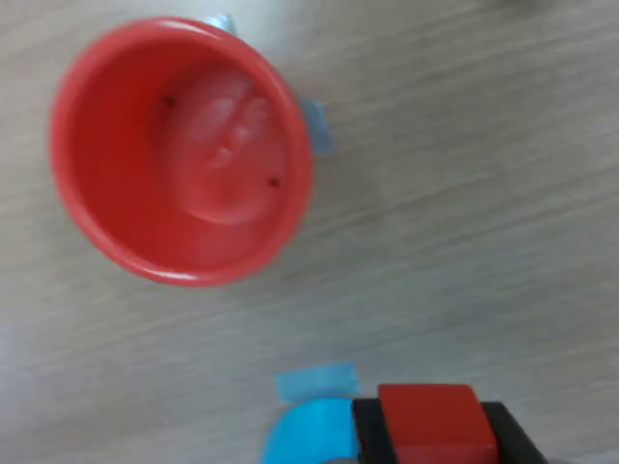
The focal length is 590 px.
the red cup seen at [181, 152] width across: 9.7 centimetres
the red cup seen at [181, 152] distance from viewpoint: 28.2 centimetres
